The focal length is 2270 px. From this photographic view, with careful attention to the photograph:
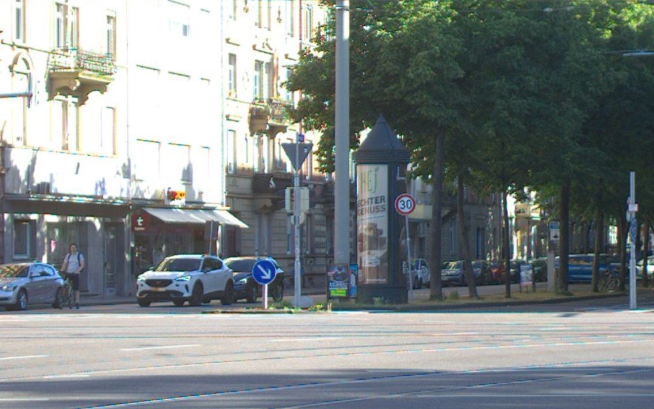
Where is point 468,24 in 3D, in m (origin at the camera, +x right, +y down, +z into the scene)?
(4.27, -5.40, 68.54)

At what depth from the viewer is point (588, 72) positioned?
6988 cm

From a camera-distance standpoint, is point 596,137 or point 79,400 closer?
point 79,400

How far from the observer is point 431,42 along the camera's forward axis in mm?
66660

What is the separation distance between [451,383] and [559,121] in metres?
47.9

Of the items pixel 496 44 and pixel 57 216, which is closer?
pixel 496 44

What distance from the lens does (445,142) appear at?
74740mm

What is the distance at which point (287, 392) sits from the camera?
2058 cm

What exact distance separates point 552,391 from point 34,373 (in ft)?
19.0

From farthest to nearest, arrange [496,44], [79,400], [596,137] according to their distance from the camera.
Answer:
[596,137]
[496,44]
[79,400]

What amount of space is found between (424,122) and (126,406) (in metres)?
52.0

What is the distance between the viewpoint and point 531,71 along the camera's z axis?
2726 inches

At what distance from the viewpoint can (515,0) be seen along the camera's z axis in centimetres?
6991

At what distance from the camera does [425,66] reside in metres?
67.3

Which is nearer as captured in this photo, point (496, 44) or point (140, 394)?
point (140, 394)

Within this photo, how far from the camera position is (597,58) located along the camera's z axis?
69.1 metres

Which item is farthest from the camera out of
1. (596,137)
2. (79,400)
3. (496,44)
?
(596,137)

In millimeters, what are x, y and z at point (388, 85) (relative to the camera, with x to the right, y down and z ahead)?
(1846, -3572, 68825)

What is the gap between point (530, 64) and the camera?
226 feet

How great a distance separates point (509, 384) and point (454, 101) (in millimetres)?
46068

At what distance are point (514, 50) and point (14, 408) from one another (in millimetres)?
51812

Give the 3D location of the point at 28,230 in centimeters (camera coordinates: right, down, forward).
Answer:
(-1011, 87, 7696)

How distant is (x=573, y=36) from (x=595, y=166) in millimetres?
10462
